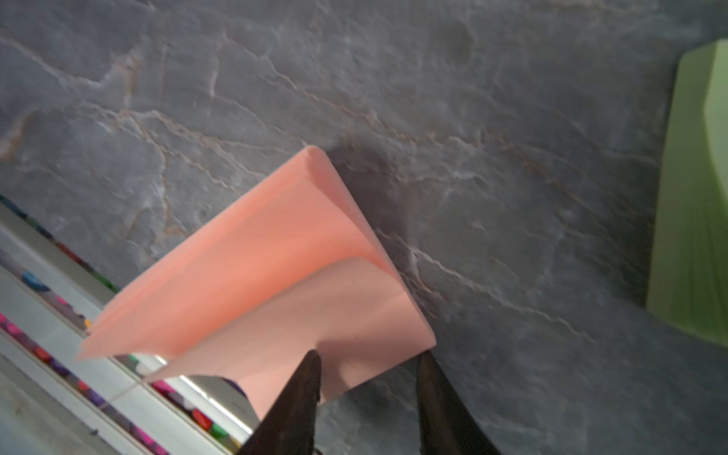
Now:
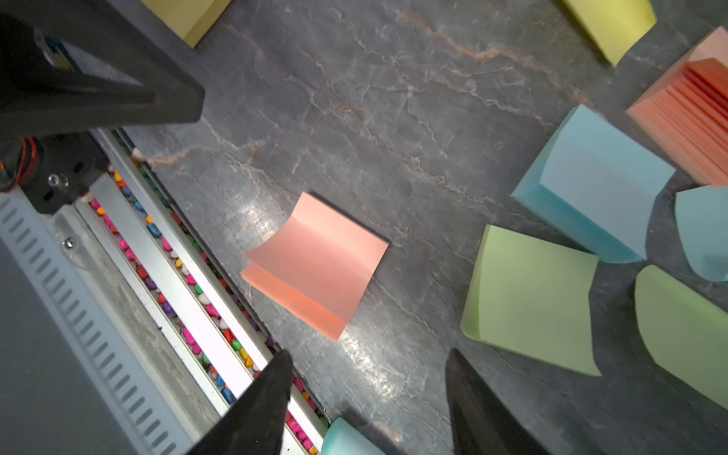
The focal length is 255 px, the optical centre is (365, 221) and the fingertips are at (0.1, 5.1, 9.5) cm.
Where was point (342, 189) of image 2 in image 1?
[317, 95]
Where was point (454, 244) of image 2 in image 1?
[599, 133]
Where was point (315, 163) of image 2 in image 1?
[248, 59]
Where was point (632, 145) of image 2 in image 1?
out of view
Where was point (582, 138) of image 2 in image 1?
out of view
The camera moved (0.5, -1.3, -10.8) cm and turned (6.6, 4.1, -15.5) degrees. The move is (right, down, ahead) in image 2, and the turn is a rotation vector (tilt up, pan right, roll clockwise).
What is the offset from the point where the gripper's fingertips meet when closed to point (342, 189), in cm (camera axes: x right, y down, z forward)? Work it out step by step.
In image 1: (317, 95)
Lens distortion: small
Corrected for the turn = (317, 95) rotated by (-6.6, -4.1, 15.5) degrees = (331, 118)
Shift in y = 118 − 189 = -71 px
Pixels from centre = 118 − 221 = -103 px
Depth = (focal length × move down − pixels from centre × move ahead) / shift = (255 × (-1.3) − (-103) × (-10.8)) / (-71) = (-331.5 − 1112.4) / (-71) = -1443.9 / (-71) = 20.3 cm
Right of the camera ≈ -1.9 cm
Down from the camera ≈ -2.3 cm
Offset = (right, down, depth) − fingertips = (-1.9, -2.3, 20.3) − (0.1, 5.1, 9.5) = (-2.0, -7.4, 10.8) cm
Between the fingers? no
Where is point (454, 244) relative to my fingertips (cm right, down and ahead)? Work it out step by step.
In image 1: (599, 133)
Lens distortion: small
Corrected for the turn = (599, 133) rotated by (-6.6, -4.1, 15.5) degrees = (574, 226)
Shift in x = 574 − 454 = 120 px
Pixels from centre = 574 − 365 = 209 px
Depth = (focal length × move right − pixels from centre × move ahead) / shift = (255 × 0.5 − 209 × (-10.8)) / 120 = (127.5 − (-2257.2)) / 120 = 2384.7 / 120 = 19.9 cm
Right of the camera = (x − centre x) × depth / focal length = (454 − 365) × 19.9 / 255 = 6.9 cm
Down from the camera = (y − centre y) × depth / focal length = (244 − 221) × 19.9 / 255 = 1.8 cm
Offset = (right, down, depth) − fingertips = (6.9, 1.8, 19.9) − (0.1, 5.1, 9.5) = (6.8, -3.3, 10.4) cm
Between the fingers? no
